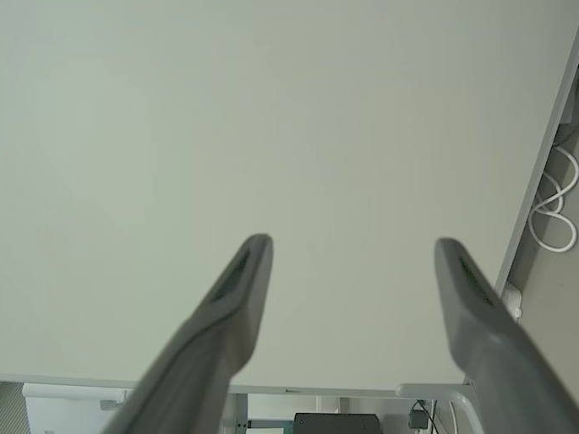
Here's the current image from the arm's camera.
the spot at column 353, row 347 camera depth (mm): 922
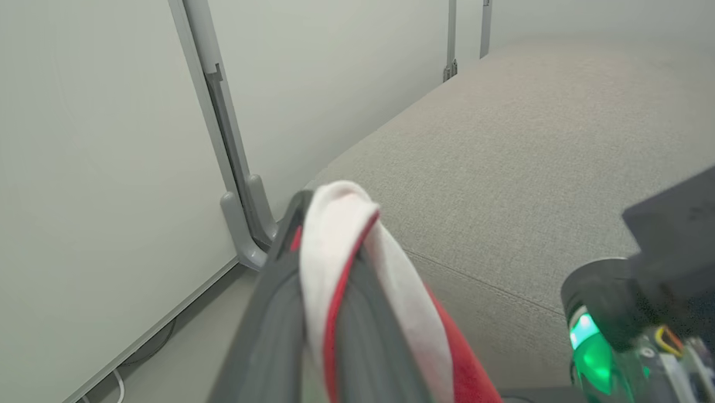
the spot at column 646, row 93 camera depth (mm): 692
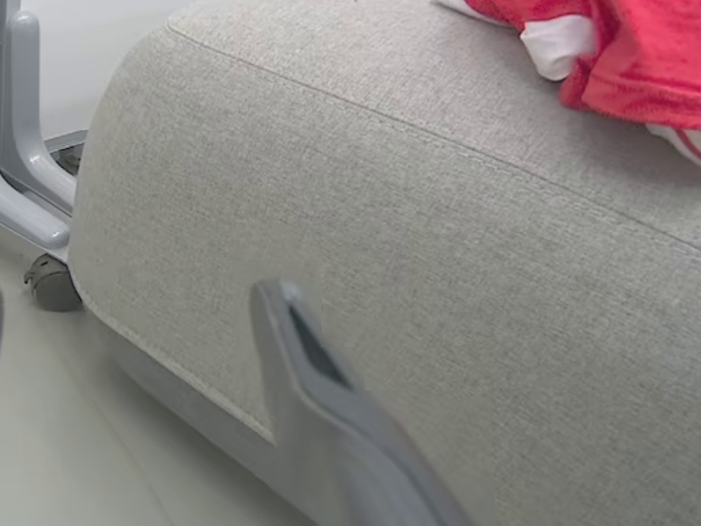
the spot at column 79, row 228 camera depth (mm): 469
